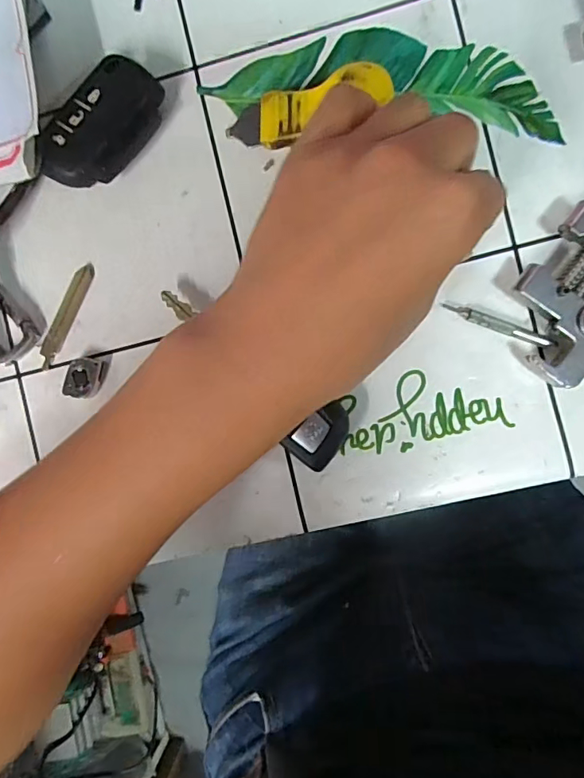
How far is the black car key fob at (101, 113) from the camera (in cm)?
22.4
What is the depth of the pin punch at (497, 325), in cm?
21.6
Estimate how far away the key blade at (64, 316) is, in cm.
23.7
